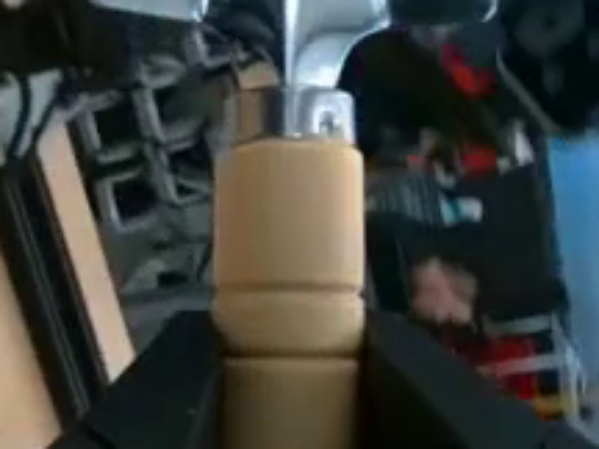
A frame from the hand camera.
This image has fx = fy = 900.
### What is the distance between point [101, 320] and the wooden-handled trowel located at [289, 20], measured point to point? Use mm. Leave out the unit.
736

### delta depth point [1, 18] vs point [364, 1]? Use mm. Leave out the unit.
494

### Measure point [1, 18] to point [250, 29], straight line. Use mm. Leave out the unit.
550

### How far into the scene is the wooden-handled trowel located at [289, 20], counting from the camera? Use mm. Leave out the unit.
102

### Is point [397, 142] at a shallower depth than point [303, 289]? (Y/N)
N.

### Tell me how far into the scene point [250, 29] sits, measured from the camera. Use mm. Leave out the unit.
102

### Depth to point [101, 320], please. Use mm. Leave out the unit.
807

